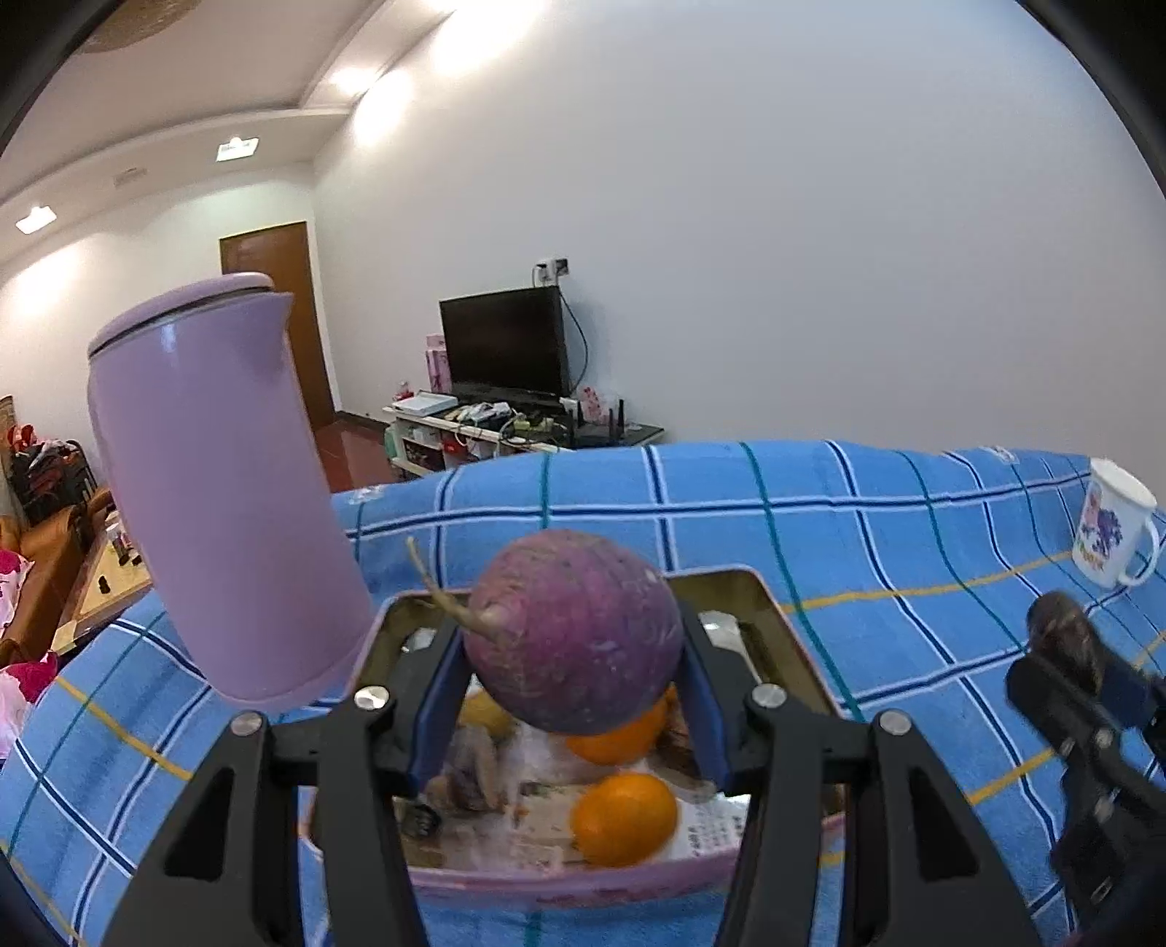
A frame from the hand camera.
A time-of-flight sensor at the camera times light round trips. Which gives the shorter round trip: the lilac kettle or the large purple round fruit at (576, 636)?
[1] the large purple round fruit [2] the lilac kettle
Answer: 1
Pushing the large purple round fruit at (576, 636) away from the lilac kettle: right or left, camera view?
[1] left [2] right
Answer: 2
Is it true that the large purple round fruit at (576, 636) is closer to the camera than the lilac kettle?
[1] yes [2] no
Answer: 1
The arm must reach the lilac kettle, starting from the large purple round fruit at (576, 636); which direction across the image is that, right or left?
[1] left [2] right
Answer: 1
